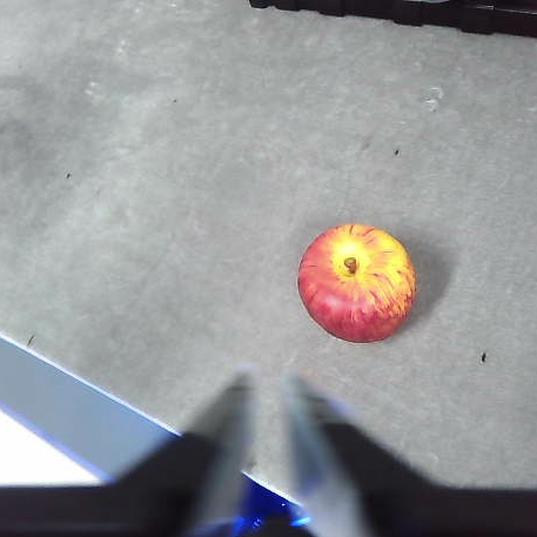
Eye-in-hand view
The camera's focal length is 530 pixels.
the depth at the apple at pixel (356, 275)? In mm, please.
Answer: roughly 307 mm
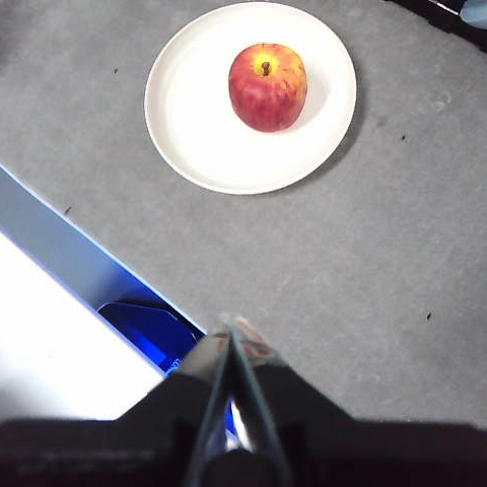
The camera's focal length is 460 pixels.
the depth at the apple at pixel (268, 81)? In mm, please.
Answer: roughly 384 mm
